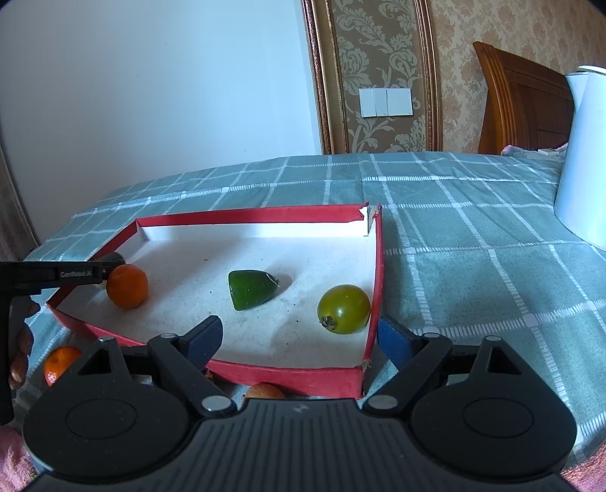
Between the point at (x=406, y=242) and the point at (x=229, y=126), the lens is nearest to the point at (x=406, y=242).
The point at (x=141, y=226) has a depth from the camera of thirty-five centimetres.
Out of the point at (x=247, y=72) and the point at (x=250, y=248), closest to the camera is the point at (x=250, y=248).
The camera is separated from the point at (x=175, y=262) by twenty-nine centimetres.
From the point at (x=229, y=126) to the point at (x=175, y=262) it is sixty-four centimetres.
